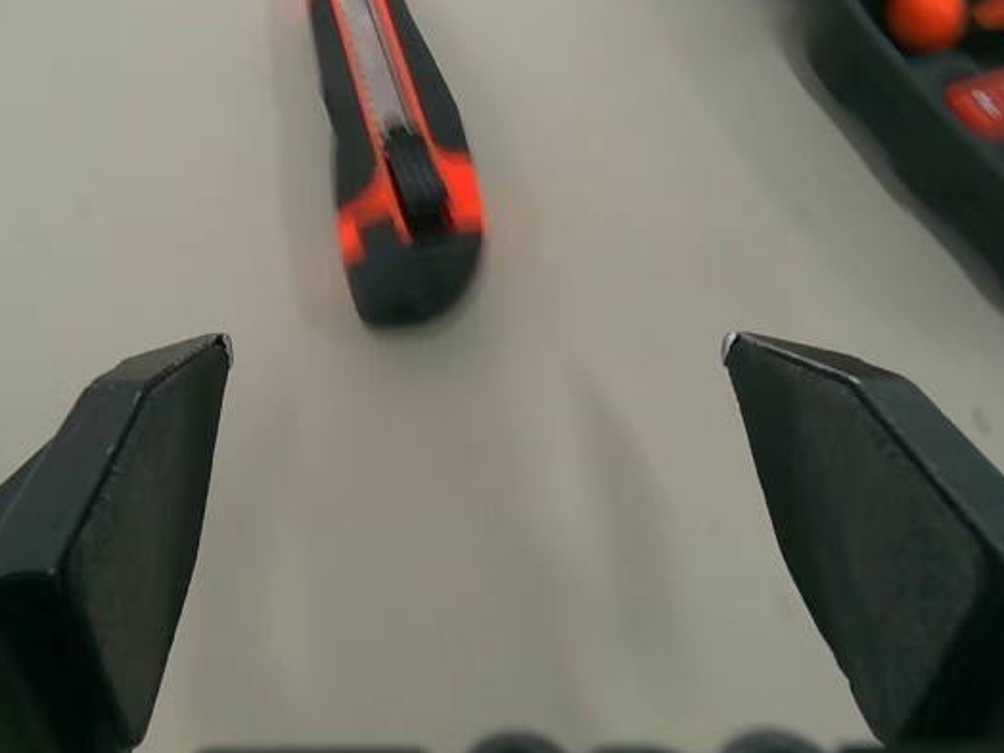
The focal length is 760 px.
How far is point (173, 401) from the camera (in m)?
0.081
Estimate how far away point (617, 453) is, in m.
0.175
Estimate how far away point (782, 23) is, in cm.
24.4
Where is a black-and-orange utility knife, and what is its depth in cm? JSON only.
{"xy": [409, 200], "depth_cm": 18.9}
